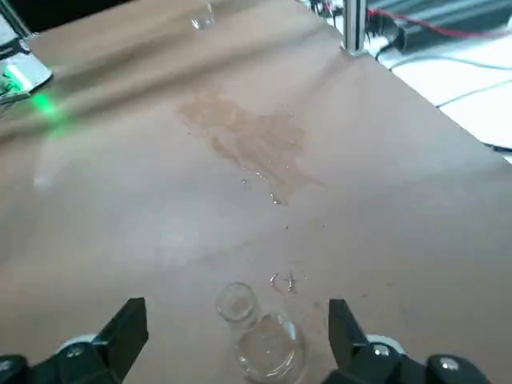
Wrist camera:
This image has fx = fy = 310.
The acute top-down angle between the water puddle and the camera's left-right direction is 53 degrees.
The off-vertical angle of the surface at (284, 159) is 89 degrees.
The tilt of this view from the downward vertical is 42 degrees.
